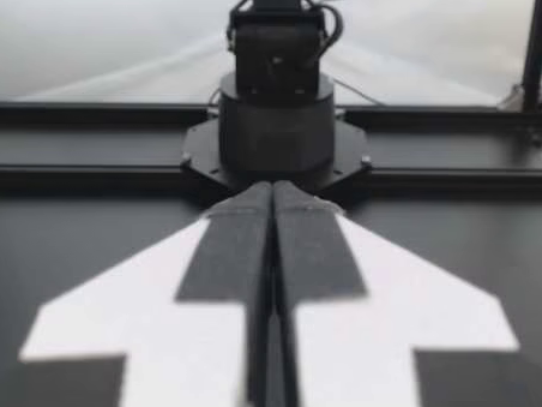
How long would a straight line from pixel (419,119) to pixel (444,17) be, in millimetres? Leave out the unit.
128
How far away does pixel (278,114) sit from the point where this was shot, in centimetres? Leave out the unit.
68.6
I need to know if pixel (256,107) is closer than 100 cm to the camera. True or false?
true
